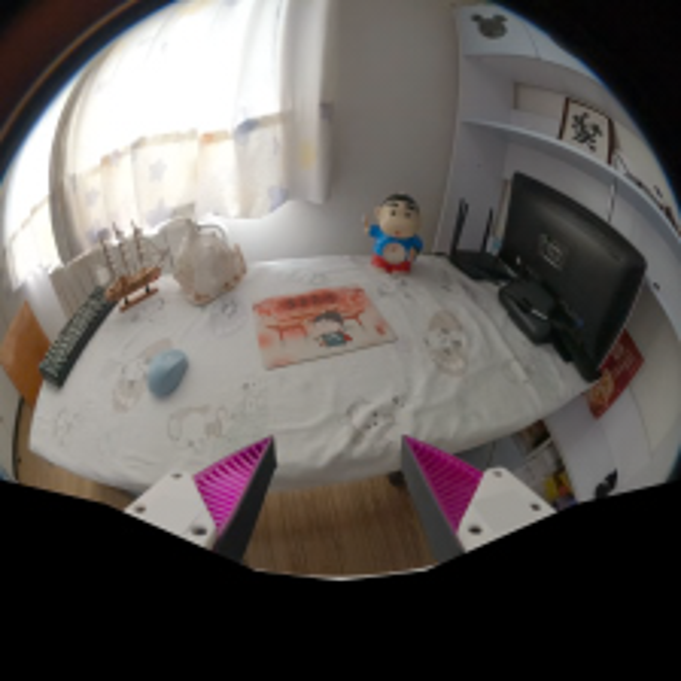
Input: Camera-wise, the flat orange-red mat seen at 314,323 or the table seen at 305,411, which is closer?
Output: the table
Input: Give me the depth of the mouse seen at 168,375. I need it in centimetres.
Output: 37.7 cm
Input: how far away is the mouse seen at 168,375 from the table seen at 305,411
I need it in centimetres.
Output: 24.2 cm
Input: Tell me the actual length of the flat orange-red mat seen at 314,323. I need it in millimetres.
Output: 261 mm
